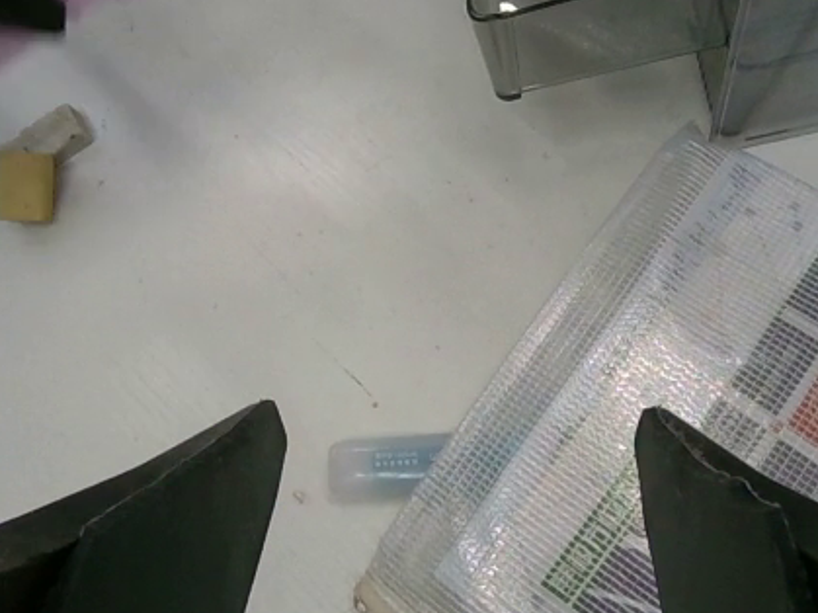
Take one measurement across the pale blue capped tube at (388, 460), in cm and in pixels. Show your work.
Actual span ≈ 2.6 cm
Edge pixels: (387, 436), (391, 500)
Span in the image = sqrt((391 - 387)^2 + (500 - 436)^2) = 64 px
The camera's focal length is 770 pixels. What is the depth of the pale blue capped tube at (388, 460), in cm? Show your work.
Depth = focal length * actual span / span in the image = 770 * 2.6 / 64 = 31.3 cm
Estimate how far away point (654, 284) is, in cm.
29.4
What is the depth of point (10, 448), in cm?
34.0
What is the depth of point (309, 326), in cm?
33.2
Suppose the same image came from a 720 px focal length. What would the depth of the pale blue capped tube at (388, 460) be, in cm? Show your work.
Depth = focal length * actual span / span in the image = 720 * 2.6 / 64 = 29.2 cm
